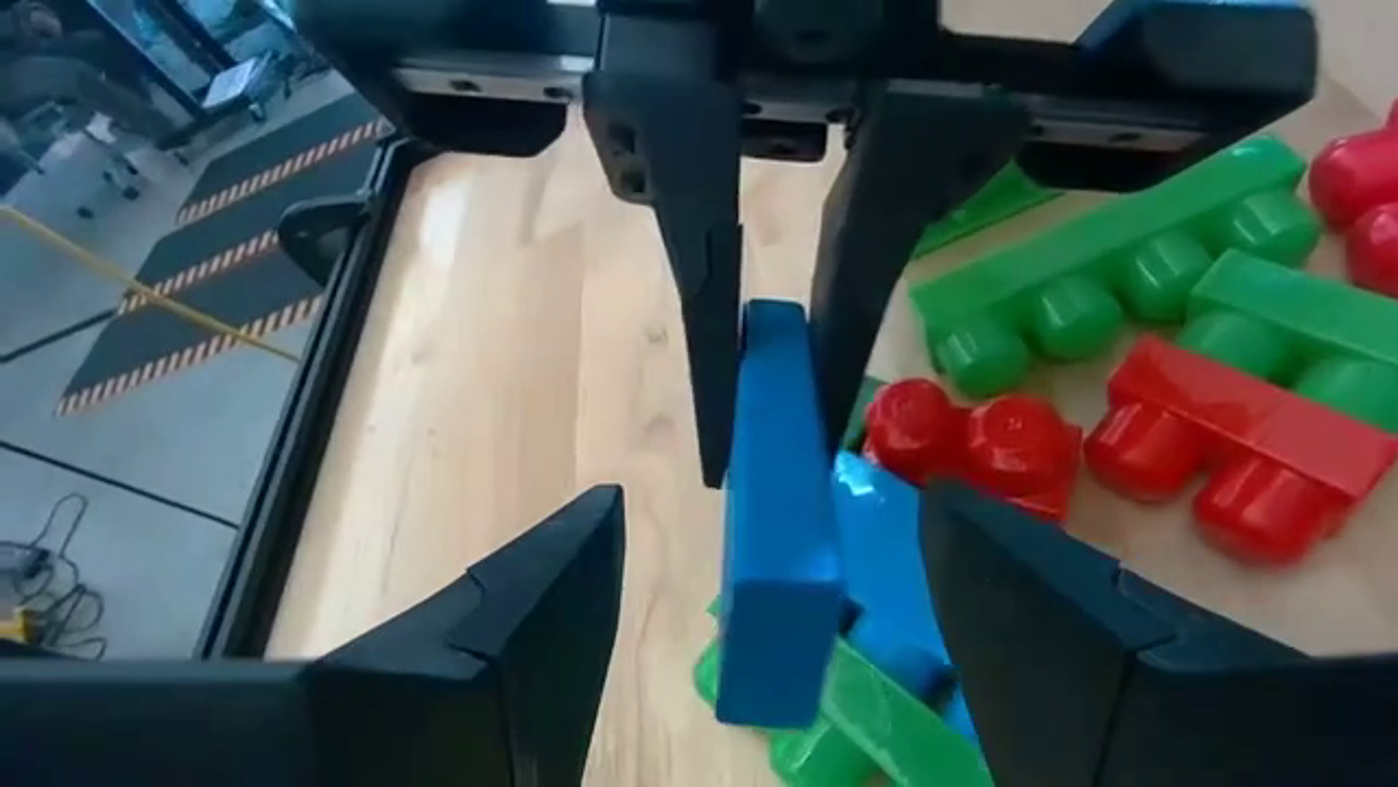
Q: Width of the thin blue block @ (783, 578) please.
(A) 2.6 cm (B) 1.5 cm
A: (B) 1.5 cm
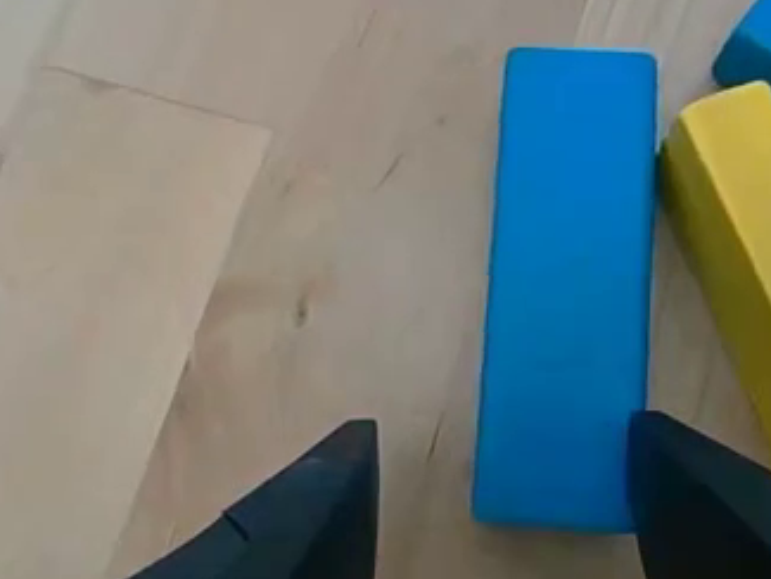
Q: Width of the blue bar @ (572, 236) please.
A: 2.3 cm.
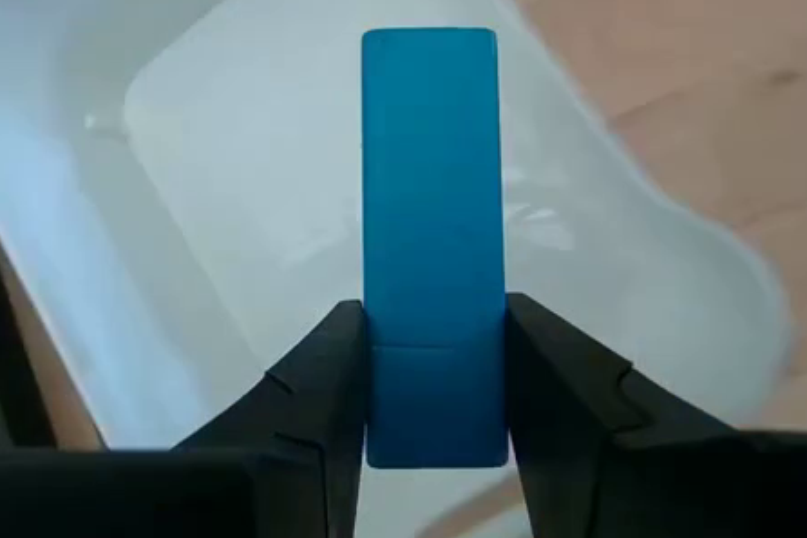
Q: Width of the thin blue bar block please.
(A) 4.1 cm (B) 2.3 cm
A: (B) 2.3 cm
